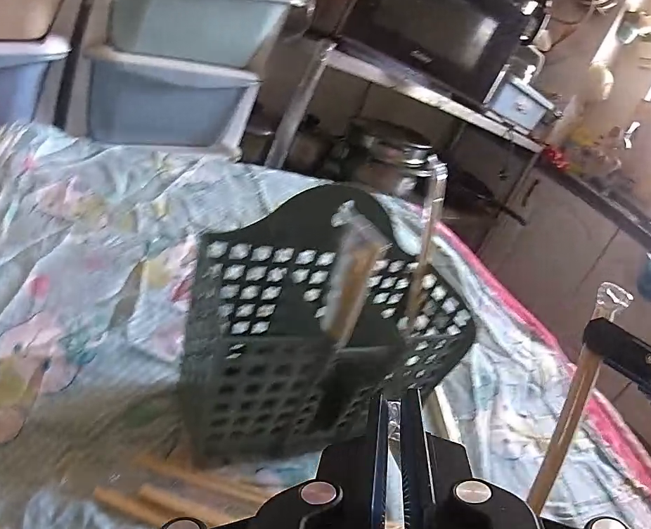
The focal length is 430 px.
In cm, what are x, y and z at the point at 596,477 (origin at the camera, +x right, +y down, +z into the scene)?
(27.4, 21.6, 34.1)

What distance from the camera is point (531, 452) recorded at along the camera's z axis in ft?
1.136

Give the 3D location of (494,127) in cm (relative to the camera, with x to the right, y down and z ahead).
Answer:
(49.0, -42.0, 118.5)

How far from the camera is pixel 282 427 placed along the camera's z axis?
253 mm

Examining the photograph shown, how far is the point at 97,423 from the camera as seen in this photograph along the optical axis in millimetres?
229

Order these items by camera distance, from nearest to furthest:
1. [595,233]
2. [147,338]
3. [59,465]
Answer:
1. [59,465]
2. [147,338]
3. [595,233]

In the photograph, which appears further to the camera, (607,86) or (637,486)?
(607,86)

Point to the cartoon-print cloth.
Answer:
(2, 309)

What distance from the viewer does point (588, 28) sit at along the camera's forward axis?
147.8 centimetres

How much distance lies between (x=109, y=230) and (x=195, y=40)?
14.77 inches

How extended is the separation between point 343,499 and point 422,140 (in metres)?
1.172

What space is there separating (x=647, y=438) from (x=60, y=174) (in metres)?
1.949

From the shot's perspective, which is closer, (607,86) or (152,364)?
(152,364)

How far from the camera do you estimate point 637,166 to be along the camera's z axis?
1.633m

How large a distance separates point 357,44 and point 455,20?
0.718 ft

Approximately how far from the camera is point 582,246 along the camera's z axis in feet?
4.701

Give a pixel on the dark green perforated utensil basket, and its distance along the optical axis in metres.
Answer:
(276,349), 0.207 metres

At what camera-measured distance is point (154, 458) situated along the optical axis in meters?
0.224

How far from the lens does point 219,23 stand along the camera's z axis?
1.952 feet
